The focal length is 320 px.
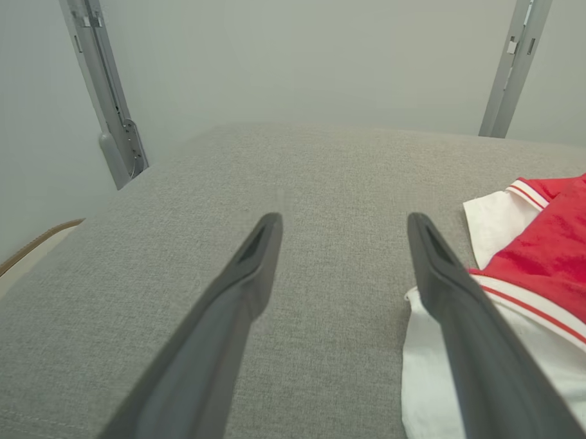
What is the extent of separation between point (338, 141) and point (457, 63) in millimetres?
476

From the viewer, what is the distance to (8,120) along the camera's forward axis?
57.4cm

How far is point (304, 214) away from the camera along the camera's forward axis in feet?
1.014

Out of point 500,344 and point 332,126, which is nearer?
point 500,344

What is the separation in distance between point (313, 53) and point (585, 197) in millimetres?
669

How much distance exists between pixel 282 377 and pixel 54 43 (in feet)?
2.603

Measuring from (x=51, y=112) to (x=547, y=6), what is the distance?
1063 mm

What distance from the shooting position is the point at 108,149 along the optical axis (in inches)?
32.59

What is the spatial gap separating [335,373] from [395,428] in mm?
46

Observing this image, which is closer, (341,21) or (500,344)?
(500,344)

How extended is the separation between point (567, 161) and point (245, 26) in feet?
2.342

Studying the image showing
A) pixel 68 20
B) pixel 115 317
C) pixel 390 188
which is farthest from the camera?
pixel 68 20

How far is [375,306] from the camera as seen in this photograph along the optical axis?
0.228 m

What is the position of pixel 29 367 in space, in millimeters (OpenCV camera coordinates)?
(-171, 97, 223)

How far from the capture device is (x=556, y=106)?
2.256ft

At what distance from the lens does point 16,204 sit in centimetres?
59.9

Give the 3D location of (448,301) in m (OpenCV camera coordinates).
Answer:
(0.038, 0.020, 0.073)

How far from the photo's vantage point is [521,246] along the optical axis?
0.748 feet

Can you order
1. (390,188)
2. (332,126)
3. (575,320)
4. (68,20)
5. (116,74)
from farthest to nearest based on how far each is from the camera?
(116,74), (68,20), (332,126), (390,188), (575,320)

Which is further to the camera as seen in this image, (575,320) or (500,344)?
(575,320)

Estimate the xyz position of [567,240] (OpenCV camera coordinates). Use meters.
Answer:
(0.213, 0.017, 0.217)

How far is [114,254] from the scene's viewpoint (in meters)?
0.289

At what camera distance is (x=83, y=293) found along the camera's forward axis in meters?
0.259
